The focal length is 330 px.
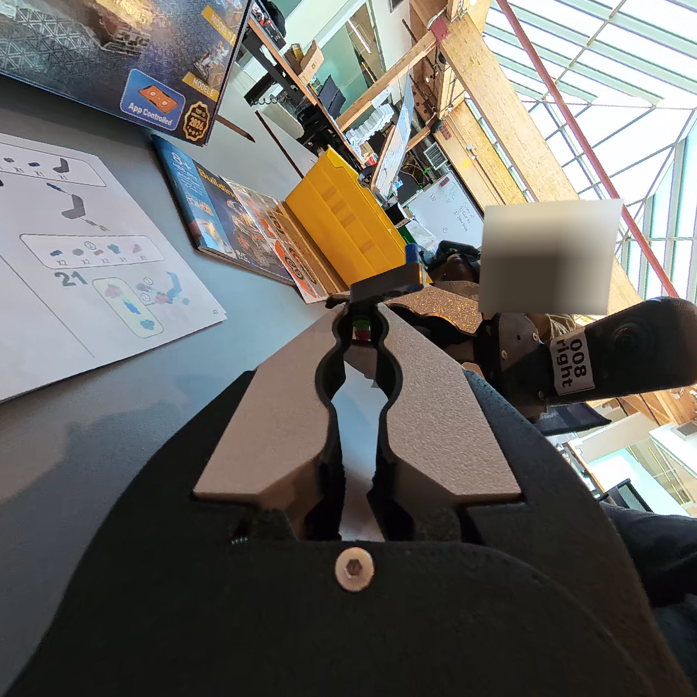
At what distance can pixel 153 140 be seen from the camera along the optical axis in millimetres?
279

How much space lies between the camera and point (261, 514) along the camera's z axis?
0.064 meters

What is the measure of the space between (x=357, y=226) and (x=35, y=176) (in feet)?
1.219

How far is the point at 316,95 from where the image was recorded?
3709mm

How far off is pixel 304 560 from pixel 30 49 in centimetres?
25.2

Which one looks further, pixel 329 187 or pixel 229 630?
pixel 329 187

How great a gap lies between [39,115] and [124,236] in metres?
0.084

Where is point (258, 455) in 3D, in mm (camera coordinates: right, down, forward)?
(-19, 23, 74)

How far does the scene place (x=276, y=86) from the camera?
4267mm

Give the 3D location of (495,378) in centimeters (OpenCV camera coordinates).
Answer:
(9.3, 1.8, 20.3)

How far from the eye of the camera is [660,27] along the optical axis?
438.1 cm

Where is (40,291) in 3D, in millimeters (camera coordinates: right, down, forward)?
(-122, -24, 139)

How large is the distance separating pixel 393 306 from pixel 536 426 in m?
1.180

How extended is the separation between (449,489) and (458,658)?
0.026 metres

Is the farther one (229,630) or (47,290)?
(47,290)

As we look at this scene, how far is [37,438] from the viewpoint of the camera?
0.384 ft

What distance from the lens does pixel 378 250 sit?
489 mm

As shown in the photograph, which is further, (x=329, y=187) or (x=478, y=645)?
(x=329, y=187)

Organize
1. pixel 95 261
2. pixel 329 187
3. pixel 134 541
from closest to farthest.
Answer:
pixel 134 541, pixel 95 261, pixel 329 187

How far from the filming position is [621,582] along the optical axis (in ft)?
0.167

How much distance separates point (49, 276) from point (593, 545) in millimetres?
200

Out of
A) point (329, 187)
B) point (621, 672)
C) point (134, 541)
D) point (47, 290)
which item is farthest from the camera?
point (329, 187)

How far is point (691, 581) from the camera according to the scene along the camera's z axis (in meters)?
0.276
